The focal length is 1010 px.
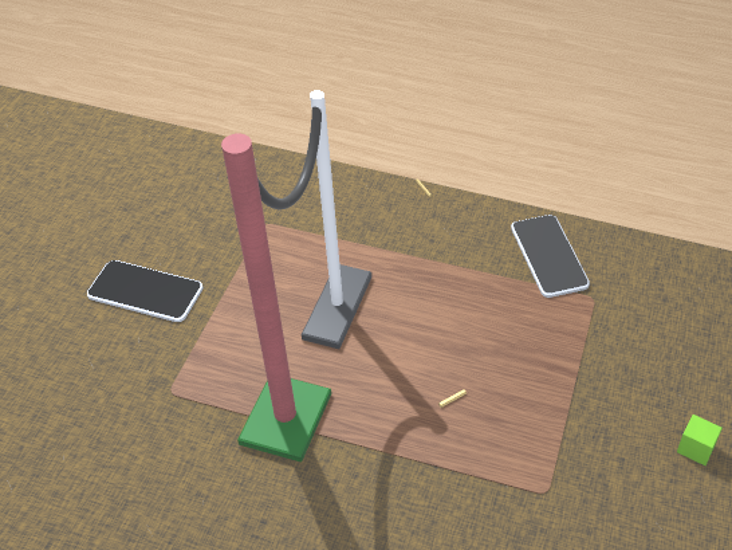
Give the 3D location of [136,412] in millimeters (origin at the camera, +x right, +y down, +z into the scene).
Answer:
(-281, 168, 1262)

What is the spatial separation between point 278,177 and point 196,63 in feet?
4.342

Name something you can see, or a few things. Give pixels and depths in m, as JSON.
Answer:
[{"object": "block", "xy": [699, 439], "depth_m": 1.153}, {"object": "phone", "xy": [550, 256], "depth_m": 1.386}]

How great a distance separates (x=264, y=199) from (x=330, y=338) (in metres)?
0.351

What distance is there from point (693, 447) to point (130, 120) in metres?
0.991

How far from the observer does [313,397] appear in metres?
1.244

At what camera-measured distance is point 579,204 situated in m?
2.336

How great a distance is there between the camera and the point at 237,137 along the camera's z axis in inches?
35.79

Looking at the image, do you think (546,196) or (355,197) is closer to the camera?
(355,197)

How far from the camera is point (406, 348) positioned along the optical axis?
1305 millimetres

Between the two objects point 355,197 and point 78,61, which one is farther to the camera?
point 78,61

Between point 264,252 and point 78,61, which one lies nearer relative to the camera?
point 264,252

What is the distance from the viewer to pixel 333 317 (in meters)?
1.324

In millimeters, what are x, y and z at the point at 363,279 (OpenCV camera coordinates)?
(-3, 6, 1364)

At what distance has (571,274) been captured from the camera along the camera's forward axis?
53.69 inches

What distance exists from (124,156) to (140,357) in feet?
1.284

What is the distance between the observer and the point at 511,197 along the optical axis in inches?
92.87

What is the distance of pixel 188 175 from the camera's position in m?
1.537
